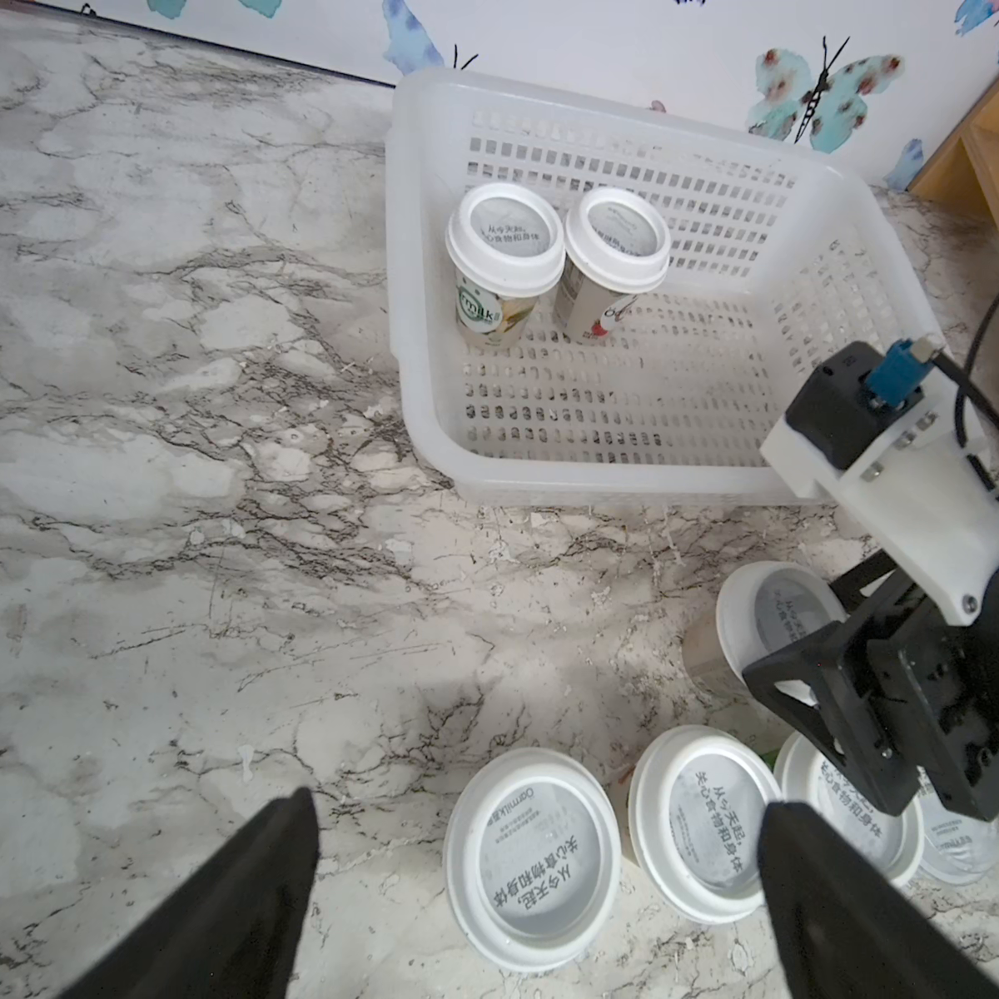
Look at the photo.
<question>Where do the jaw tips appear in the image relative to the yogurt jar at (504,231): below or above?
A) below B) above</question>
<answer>A</answer>
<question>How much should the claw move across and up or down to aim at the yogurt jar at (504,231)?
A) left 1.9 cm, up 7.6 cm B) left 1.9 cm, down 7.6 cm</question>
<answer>A</answer>
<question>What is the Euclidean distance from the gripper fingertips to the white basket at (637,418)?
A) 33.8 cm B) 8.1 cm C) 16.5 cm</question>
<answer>A</answer>
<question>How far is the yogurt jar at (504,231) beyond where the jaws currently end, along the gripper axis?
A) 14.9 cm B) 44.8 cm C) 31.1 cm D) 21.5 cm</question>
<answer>C</answer>
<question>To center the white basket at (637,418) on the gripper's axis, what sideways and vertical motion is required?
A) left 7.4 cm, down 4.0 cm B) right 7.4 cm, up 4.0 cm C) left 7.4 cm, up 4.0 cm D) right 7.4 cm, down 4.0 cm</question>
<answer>D</answer>
